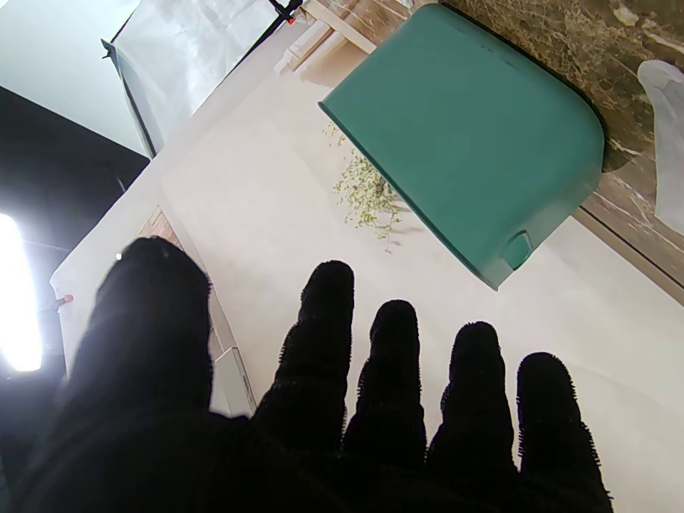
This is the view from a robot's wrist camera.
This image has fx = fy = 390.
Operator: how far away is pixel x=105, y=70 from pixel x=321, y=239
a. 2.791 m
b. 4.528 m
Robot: a.
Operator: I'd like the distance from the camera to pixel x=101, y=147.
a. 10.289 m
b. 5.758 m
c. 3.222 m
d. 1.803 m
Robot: c.
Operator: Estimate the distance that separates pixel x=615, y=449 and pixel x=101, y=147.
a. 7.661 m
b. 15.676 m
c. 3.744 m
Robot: c.
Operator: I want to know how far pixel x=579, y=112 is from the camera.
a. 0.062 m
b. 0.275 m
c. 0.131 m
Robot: b.
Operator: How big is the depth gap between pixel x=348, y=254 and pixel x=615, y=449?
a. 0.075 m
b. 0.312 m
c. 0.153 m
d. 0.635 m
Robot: b.
